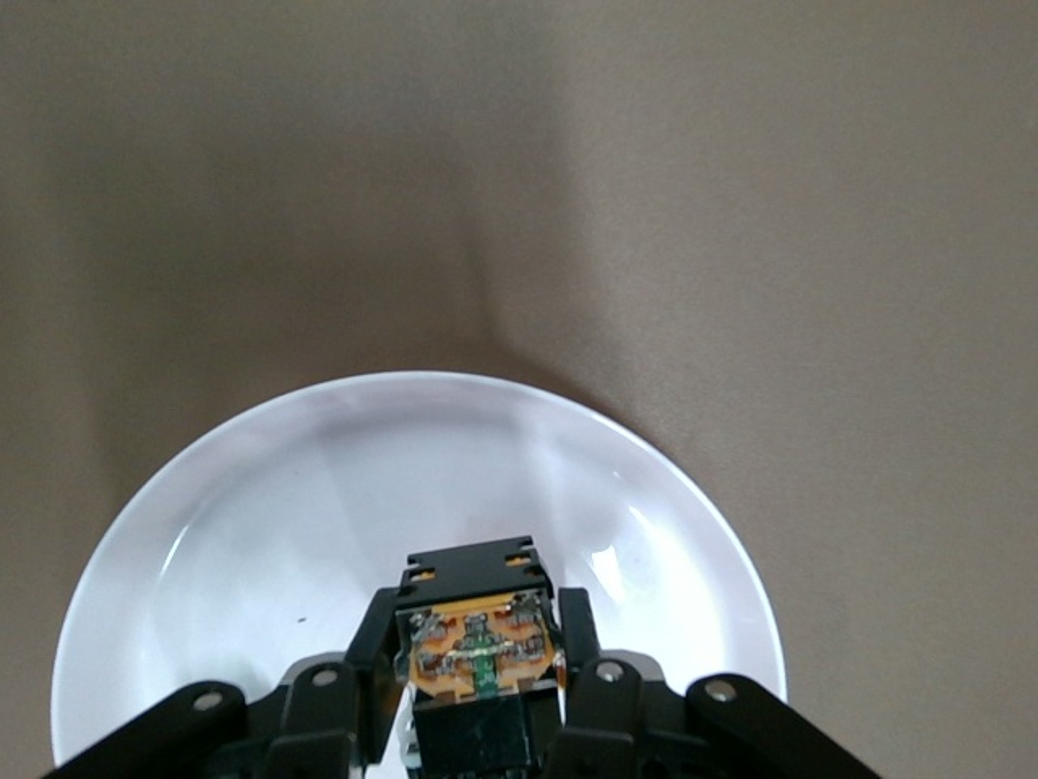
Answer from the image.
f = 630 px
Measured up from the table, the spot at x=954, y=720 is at 0.0cm.
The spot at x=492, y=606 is 3.9cm above the table.
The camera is 16.6cm above the table.
